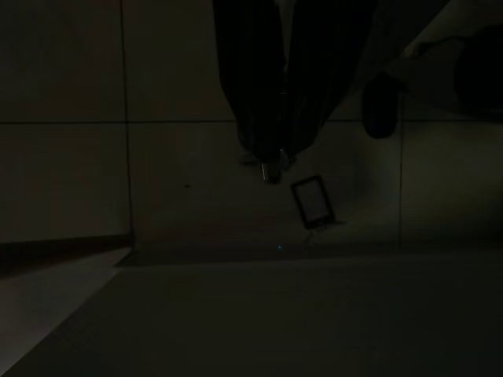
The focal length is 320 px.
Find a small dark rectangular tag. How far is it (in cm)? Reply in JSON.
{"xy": [312, 203], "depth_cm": 66.7}
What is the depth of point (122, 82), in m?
0.64
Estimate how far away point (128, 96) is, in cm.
65.3
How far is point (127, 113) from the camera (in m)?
0.66
